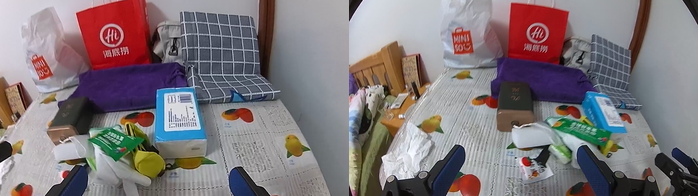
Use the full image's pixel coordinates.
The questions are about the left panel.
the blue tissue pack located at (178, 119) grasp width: 88 millimetres.
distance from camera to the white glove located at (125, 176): 241 millimetres.
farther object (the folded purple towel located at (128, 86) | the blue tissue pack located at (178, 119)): The folded purple towel.
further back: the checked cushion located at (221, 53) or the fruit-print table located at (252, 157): The checked cushion.
